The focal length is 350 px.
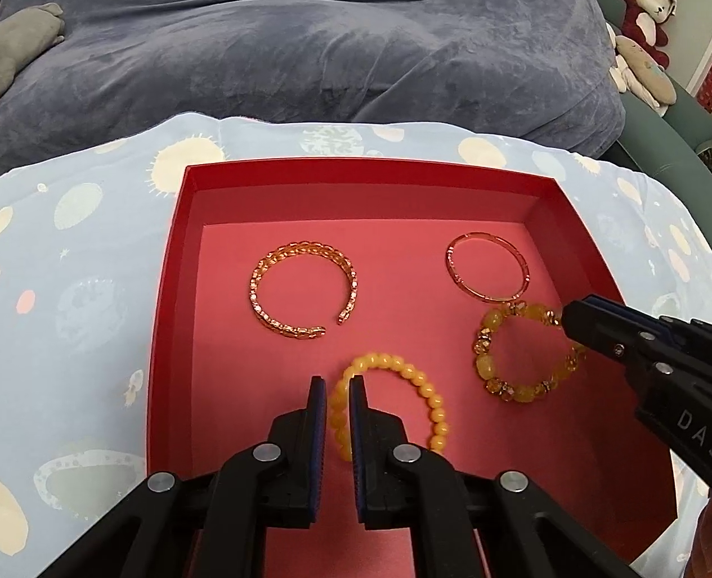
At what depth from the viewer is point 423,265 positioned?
210 mm

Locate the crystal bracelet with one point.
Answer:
(528, 358)

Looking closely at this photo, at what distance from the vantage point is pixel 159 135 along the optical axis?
24.5 centimetres

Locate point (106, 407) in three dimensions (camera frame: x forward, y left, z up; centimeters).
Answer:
(13.4, 12.6, -6.0)

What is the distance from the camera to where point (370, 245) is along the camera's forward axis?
8.32 inches

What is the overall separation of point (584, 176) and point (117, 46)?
904 millimetres

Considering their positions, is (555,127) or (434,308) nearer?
(434,308)

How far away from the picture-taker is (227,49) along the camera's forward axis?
0.507m

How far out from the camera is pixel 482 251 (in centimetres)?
22.4

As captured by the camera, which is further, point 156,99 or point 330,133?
point 156,99

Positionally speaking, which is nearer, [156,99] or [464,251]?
[464,251]

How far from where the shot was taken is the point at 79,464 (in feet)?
0.375

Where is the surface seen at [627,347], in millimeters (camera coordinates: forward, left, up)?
(104, -107, -22)

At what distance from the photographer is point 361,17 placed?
0.626 m

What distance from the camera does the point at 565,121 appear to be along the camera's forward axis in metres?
0.762

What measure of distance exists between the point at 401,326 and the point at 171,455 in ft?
0.427

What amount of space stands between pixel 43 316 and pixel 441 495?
0.229 meters

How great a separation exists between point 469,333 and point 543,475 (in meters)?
0.095
